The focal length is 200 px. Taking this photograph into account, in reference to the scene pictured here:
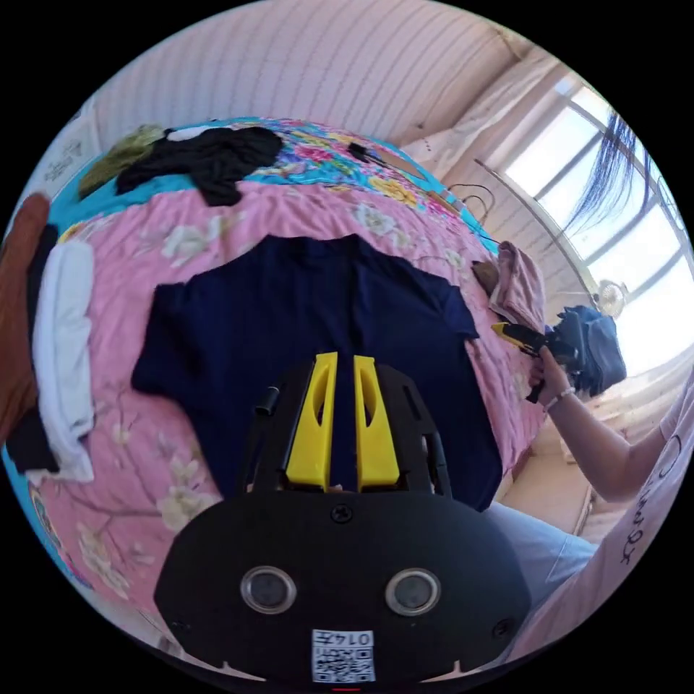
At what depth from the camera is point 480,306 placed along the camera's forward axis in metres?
0.496

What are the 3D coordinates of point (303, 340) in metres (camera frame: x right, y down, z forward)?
(-0.062, -0.019, 0.271)

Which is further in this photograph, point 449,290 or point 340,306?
point 449,290

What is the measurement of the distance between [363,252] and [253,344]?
0.252m

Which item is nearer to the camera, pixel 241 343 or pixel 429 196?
pixel 241 343

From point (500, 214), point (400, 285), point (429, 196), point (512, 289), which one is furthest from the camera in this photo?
point (500, 214)

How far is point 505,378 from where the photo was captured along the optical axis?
1.361ft

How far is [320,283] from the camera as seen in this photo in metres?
0.312

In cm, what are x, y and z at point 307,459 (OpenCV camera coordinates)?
(-1.5, 3.7, 6.5)

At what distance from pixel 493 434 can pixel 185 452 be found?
1.629ft

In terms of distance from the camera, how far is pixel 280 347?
0.841ft

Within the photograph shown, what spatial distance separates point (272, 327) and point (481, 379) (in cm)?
40.8

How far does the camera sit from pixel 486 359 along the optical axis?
15.81 inches

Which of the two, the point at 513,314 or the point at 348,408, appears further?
the point at 513,314

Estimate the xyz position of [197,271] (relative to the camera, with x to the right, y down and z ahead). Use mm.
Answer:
(-229, -125, 243)

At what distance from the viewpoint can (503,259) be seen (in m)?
0.536

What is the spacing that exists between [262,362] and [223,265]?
0.166m

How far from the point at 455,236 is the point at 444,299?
42.6 centimetres

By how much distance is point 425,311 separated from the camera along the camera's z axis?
0.369 metres

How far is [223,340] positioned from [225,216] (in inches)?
10.14

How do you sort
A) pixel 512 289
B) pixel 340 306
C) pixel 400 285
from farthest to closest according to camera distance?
pixel 512 289 → pixel 400 285 → pixel 340 306

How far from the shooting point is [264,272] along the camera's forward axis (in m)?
0.276

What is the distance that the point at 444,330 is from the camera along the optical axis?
1.200 feet
